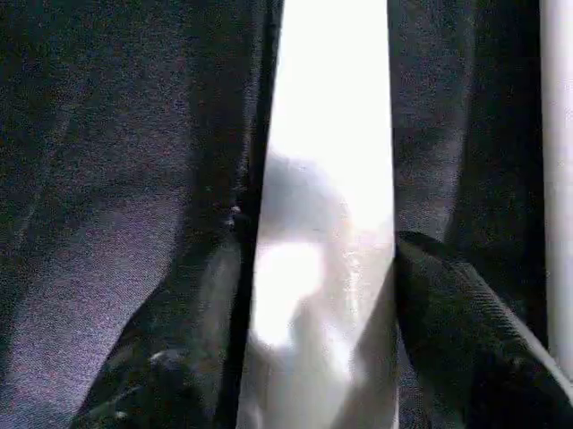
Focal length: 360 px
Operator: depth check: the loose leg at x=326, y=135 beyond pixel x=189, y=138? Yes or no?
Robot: No
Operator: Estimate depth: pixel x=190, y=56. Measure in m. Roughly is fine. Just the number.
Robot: 0.13
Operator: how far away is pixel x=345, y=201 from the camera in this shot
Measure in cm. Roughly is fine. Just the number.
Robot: 9
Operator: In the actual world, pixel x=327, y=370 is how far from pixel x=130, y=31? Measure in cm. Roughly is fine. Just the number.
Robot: 13
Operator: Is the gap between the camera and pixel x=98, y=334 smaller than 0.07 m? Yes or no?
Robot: No
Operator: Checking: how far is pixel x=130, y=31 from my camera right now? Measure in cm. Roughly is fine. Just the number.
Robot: 13
